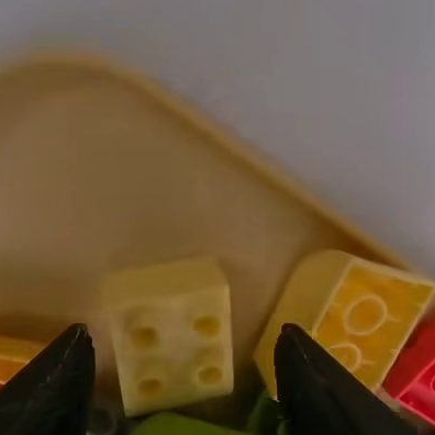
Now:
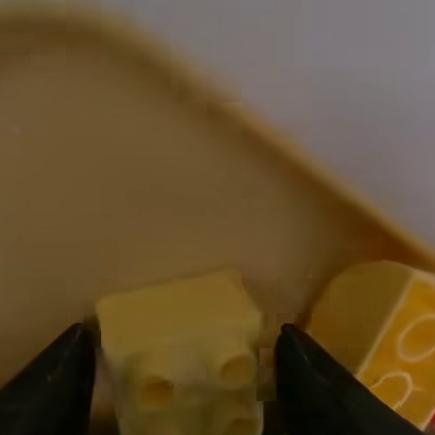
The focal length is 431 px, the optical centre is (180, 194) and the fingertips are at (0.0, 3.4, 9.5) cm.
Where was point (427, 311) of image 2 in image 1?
[368, 292]
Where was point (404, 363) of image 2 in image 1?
[352, 335]
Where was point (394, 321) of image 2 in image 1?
[336, 297]
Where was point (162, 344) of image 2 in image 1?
[149, 303]
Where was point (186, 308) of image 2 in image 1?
[170, 278]
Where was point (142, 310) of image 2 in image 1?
[137, 279]
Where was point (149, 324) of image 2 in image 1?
[142, 289]
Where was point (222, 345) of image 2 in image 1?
[198, 309]
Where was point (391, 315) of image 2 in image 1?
[333, 292]
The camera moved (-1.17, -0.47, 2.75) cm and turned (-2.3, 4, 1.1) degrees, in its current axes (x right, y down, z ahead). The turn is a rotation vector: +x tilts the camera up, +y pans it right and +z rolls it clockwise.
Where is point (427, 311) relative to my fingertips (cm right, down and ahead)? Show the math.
Same point in image 1: (368, 292)
Lens distortion: small
With the camera's turn undone = (368, 292) rotated by (2.3, -4, -1.1) degrees = (333, 268)
Parallax in x = 333 − 427 = -94 px
Pixels from centre = 333 − 180 = 153 px
Depth = (focal length × move right − pixels from centre × move ahead) / parallax = (431 × (-1.17) − 153 × 2.75) / (-94) = (-504.27 − 420.75) / (-94) = -925.02 / (-94) = 9.8 cm
Right of the camera = (x − centre x) × depth / focal length = (427 − 180) × 9.8 / 431 = 5.6 cm
Down from the camera = (y − centre y) × depth / focal length = (311 − 194) × 9.8 / 431 = 2.7 cm
Offset = (right, down, depth) − fingertips = (5.6, 2.7, 9.8) − (0.0, 3.4, 9.5) = (5.6, -0.7, 0.3) cm
Between the fingers? no
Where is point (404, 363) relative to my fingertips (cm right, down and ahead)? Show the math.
Same point in image 1: (352, 335)
Lens distortion: small
With the camera's turn undone = (352, 335) rotated by (2.3, -4, -1.1) degrees = (319, 310)
Parallax in x = 319 − 404 = -85 px
Pixels from centre = 319 − 180 = 139 px
Depth = (focal length × move right − pixels from centre × move ahead) / parallax = (431 × (-1.17) − 139 × 2.75) / (-85) = (-504.27 − 382.25) / (-85) = -886.52 / (-85) = 10.4 cm
Right of the camera = (x − centre x) × depth / focal length = (404 − 180) × 10.4 / 431 = 5.4 cm
Down from the camera = (y − centre y) × depth / focal length = (363 − 194) × 10.4 / 431 = 4.1 cm
Offset = (right, down, depth) − fingertips = (5.4, 4.1, 10.4) − (0.0, 3.4, 9.5) = (5.4, 0.7, 0.9) cm
Between the fingers? no
